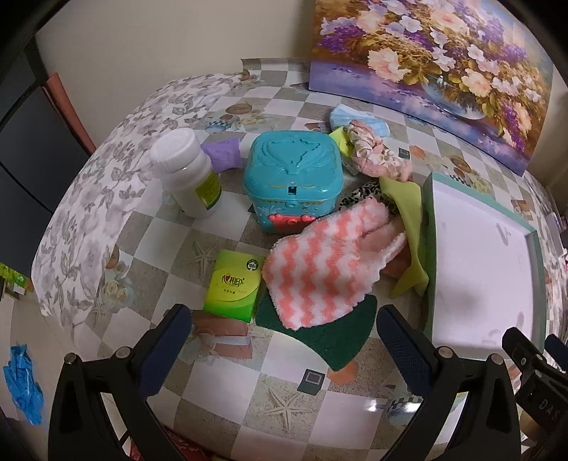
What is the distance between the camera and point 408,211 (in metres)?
0.187

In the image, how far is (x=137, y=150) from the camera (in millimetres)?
334

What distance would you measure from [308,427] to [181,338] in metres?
0.165

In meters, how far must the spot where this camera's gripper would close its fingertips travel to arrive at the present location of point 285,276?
0.034

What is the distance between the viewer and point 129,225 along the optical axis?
0.850 ft

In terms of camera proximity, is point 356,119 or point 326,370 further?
point 356,119

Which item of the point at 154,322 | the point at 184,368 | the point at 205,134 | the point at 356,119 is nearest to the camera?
the point at 184,368

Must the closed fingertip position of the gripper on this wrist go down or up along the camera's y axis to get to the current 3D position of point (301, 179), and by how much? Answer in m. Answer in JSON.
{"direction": "up", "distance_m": 0.084}

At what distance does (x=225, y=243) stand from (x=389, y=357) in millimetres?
216

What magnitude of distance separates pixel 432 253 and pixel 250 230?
205mm

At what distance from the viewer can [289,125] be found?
0.324 metres

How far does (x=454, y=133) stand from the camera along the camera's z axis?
318 mm

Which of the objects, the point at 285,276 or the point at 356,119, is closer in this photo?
the point at 285,276

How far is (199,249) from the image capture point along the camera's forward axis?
23.8 centimetres

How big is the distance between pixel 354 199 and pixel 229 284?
0.156 m

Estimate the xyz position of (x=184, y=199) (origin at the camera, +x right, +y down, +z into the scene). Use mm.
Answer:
(-105, -47, 213)

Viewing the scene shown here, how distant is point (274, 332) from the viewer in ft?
0.653

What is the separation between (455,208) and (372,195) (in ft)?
0.520

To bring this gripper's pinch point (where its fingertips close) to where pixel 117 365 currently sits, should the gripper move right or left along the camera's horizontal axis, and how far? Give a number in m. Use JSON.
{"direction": "left", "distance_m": 0.059}

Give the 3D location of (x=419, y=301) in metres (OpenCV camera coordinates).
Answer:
(0.151, 0.064, 0.200)

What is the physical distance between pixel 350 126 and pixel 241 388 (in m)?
0.328

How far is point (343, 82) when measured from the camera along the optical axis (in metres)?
0.342

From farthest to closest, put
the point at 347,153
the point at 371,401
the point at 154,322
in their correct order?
1. the point at 347,153
2. the point at 154,322
3. the point at 371,401

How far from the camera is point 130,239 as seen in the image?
0.816 feet

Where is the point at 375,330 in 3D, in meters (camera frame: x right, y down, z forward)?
(0.092, 0.087, 0.192)

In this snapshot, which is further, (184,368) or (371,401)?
(184,368)

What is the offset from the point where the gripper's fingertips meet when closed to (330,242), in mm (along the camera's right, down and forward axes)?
(35, -35, 28)
